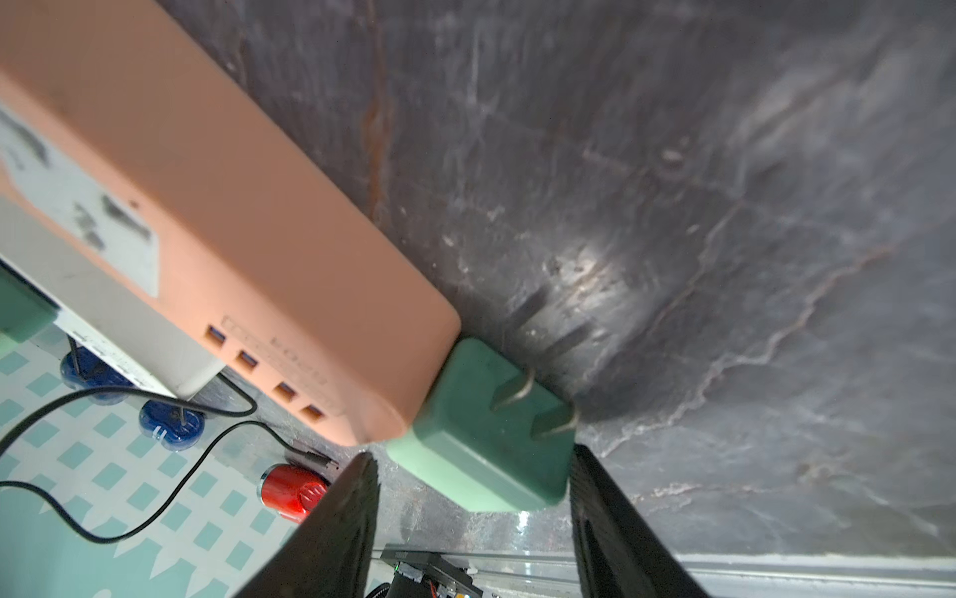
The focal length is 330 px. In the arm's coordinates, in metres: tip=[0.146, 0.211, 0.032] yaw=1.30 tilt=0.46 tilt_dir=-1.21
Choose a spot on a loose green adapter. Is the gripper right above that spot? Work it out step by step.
Loose green adapter: at (486, 430)
Going straight down, the gripper lands at: (472, 480)
Error right in the image ≈ 0.002 m
Error up in the image ≈ 0.021 m
Image right, in the arm's axes = (cos(yaw), sin(yaw)) = (cos(1.30), sin(1.30)) = (0.267, 0.964)
Image up, in the arm's axes = (-sin(yaw), cos(yaw)) = (-0.964, 0.267)
Move = error right × image right + error up × image up = 0.002 × (0.267, 0.964) + 0.021 × (-0.964, 0.267) = (-0.020, 0.008) m
Goal = tip + move = (0.146, 0.211) + (-0.020, 0.008) = (0.126, 0.219) m
Length of the move = √((-0.020)² + 0.008²) = 0.022 m
Lined up (within 0.02 m)? 0.022 ≥ 0.02, so no
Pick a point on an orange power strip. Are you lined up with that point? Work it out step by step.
Orange power strip: at (207, 233)
Going straight down, the gripper lands at: (472, 480)
Error right in the image ≈ -0.057 m
Error up in the image ≈ 0.064 m
Image right, in the arm's axes = (cos(yaw), sin(yaw)) = (cos(1.30), sin(1.30)) = (0.267, 0.964)
Image up, in the arm's axes = (-sin(yaw), cos(yaw)) = (-0.964, 0.267)
Move = error right × image right + error up × image up = -0.057 × (0.267, 0.964) + 0.064 × (-0.964, 0.267) = (-0.077, -0.038) m
Goal = tip + move = (0.146, 0.211) + (-0.077, -0.038) = (0.069, 0.173) m
Length of the move = √((-0.077)² + (-0.038)²) = 0.086 m
Lined up (within 0.02 m)? 0.086 ≥ 0.02, so no
